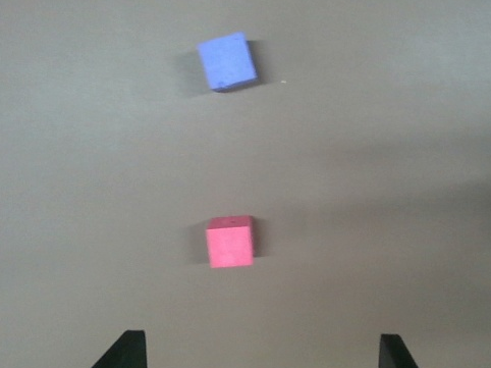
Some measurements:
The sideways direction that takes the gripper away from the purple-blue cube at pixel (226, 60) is right.
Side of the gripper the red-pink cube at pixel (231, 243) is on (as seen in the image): left
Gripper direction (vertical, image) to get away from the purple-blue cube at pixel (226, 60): down.
